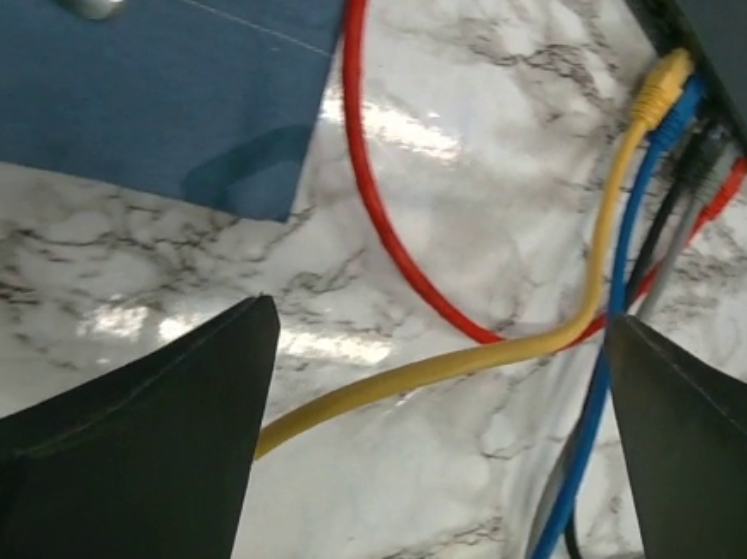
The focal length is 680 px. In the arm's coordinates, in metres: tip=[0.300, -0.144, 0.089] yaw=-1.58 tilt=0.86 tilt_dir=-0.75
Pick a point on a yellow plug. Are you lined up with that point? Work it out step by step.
Yellow plug: pixel (665, 81)
Spot straight below the gripper: (293, 256)
Offset right in the image ≈ 0.153 m
Offset up in the image ≈ 0.048 m
Image right, in the arm's axes = (cos(yaw), sin(yaw)) = (cos(-1.58), sin(-1.58)) = (-0.009, -1.000)
Image up, in the arm's axes = (-sin(yaw), cos(yaw)) = (1.000, -0.009)
Move = offset right × image right + offset up × image up = 0.153 × (-0.009, -1.000) + 0.048 × (1.000, -0.009) = (0.047, -0.153) m
Target = tip + move = (0.300, -0.144) + (0.047, -0.153) = (0.347, -0.297) m
Distance to move = √(0.047² + (-0.153)²) = 0.160 m
Lined up (within 0.02 m)? 0.160 ≥ 0.02, so no
